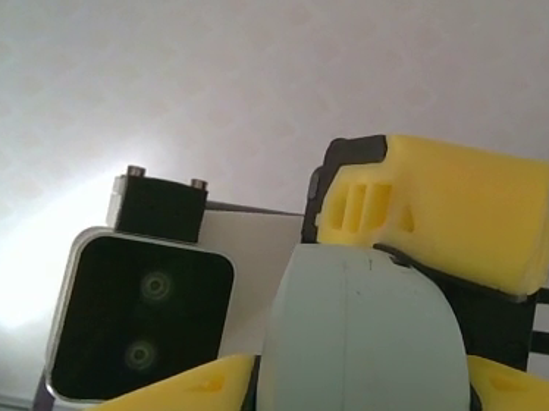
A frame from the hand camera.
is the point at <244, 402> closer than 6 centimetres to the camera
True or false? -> false
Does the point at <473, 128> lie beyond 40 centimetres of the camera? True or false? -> true
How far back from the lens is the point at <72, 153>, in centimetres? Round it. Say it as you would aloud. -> seventy-three centimetres
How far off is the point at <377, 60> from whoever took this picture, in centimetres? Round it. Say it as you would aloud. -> sixty-four centimetres
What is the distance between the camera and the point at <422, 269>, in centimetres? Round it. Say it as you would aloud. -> ten centimetres
